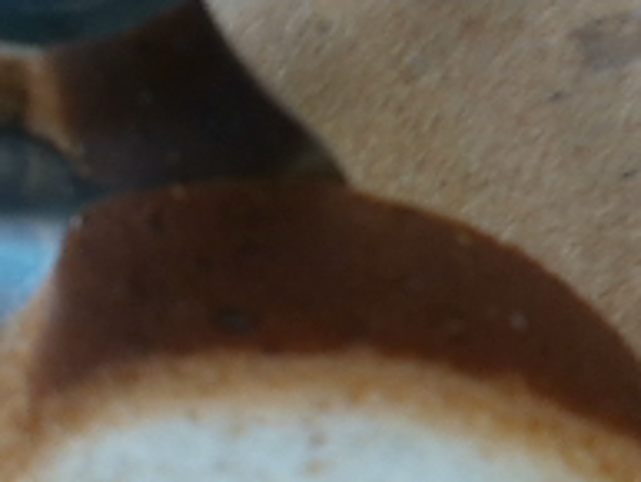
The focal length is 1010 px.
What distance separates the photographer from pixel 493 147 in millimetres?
233

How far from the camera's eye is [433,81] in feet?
0.747

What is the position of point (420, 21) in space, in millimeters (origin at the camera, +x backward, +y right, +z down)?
(-223, 22, -49)

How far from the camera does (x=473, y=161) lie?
0.766 ft

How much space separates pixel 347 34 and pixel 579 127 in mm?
57

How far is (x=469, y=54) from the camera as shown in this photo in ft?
0.740

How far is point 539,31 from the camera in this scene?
8.82 inches

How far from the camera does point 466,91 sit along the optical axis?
228 millimetres

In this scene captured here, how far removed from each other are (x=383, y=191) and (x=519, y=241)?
3.4 centimetres

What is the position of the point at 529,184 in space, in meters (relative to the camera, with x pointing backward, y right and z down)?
(-0.235, 0.048, -0.013)

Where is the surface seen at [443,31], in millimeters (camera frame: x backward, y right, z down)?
(-224, 27, -46)

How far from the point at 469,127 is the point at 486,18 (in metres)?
0.025

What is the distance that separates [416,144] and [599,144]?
4.1 centimetres

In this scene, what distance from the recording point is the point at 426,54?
226 mm

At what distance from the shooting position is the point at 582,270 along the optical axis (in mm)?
243

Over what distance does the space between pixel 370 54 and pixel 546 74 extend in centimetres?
4.0

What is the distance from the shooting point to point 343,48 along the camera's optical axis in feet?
0.738

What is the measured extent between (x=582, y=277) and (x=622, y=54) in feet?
0.173
